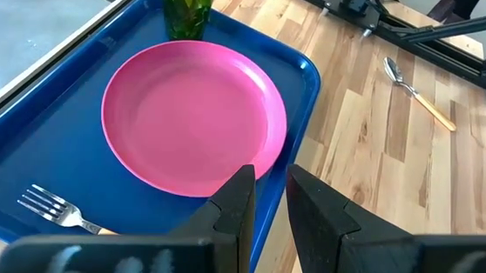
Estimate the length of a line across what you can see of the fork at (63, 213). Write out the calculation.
Actual size ≈ 9.8 cm
Opposite edges: (24, 193), (98, 231)
Size in the image = √((98 − 24)² + (231 − 193)²) = 83 px
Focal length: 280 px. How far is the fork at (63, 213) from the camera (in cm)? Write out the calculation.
Depth = focal length × actual size / size in the image = 280 × 9.8 / 83 = 33.1 cm
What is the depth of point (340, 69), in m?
0.561
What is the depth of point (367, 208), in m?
0.421
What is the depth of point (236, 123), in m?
0.427
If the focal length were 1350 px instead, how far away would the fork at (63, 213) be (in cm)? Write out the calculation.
Depth = focal length × actual size / size in the image = 1350 × 9.8 / 83 = 159.4 cm
